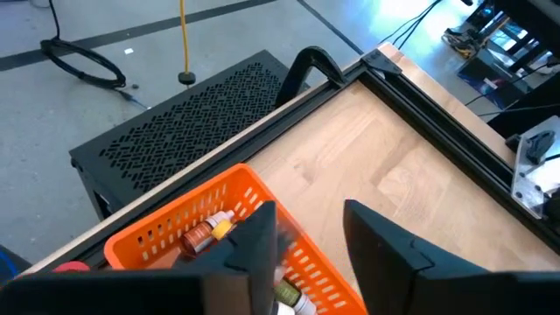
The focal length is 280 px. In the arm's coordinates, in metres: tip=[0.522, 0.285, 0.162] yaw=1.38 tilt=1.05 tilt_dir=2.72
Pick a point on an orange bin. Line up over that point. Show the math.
Orange bin: at (236, 192)
Spot straight below the gripper: (225, 296)
Offset right in the image ≈ -0.008 m (measured parallel to the ground, though from here the point appears right of the landing spot)
Offset up in the image ≈ 0.073 m
Image right, in the arm's axes = (cos(yaw), sin(yaw)) = (cos(1.38), sin(1.38)) = (0.190, 0.982)
Image up, in the arm's axes = (-sin(yaw), cos(yaw)) = (-0.982, 0.190)
Move = offset right × image right + offset up × image up = -0.008 × (0.190, 0.982) + 0.073 × (-0.982, 0.190) = (-0.073, 0.006) m
Target = tip + move = (0.522, 0.285) + (-0.073, 0.006) = (0.449, 0.291) m
Distance to move = √((-0.073)² + 0.006²) = 0.073 m
Lined up before moving (within 0.02 m)? 0.073 ≥ 0.02, so no
